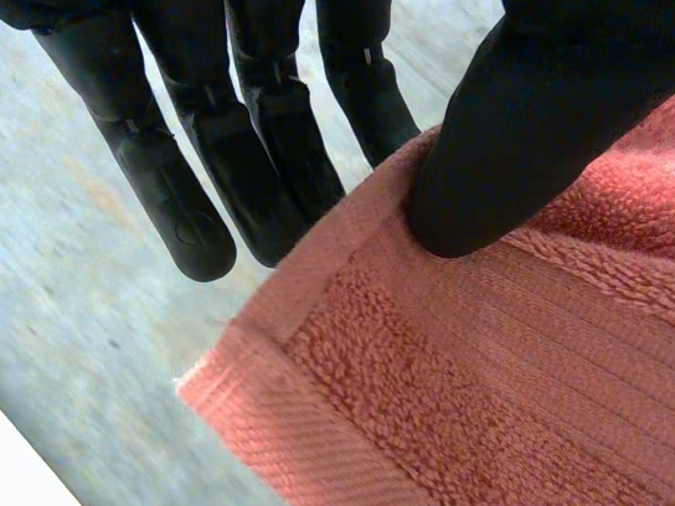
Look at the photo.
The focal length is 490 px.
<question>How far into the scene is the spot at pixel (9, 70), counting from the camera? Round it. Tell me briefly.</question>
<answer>The spot at pixel (9, 70) sits about 56 cm away.</answer>
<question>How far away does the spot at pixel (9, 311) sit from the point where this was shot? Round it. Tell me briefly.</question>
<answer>It's roughly 50 cm from the lens.</answer>
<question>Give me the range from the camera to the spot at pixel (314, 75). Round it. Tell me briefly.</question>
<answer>I'd say 55 cm.</answer>
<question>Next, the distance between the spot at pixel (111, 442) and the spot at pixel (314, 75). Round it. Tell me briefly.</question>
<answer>About 44 cm, straight-line.</answer>
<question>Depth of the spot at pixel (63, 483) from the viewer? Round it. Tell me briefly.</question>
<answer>It's roughly 47 cm from the lens.</answer>
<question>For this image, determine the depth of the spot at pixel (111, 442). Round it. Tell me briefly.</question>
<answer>It's 47 cm away.</answer>
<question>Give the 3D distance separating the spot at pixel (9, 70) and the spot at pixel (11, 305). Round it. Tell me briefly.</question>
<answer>Best guess: 27 cm.</answer>
